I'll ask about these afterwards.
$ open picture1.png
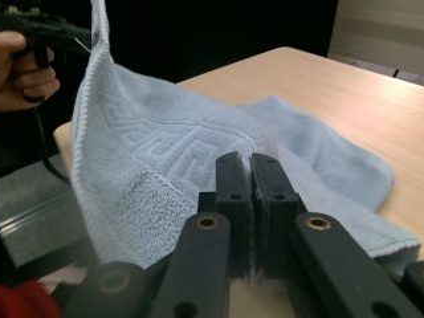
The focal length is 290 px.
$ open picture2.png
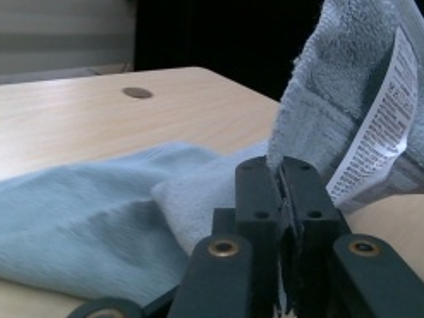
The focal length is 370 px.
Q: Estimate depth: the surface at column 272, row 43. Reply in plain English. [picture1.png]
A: About 55.9 inches.
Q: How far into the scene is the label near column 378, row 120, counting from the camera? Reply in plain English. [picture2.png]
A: The camera is 5.5 inches from the label near column 378, row 120.
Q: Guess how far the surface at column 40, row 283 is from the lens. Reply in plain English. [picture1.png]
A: 15.9 inches or so.
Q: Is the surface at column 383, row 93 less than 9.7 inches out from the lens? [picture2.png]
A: Yes
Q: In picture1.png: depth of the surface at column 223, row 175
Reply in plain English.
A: The camera is 3.7 inches from the surface at column 223, row 175.
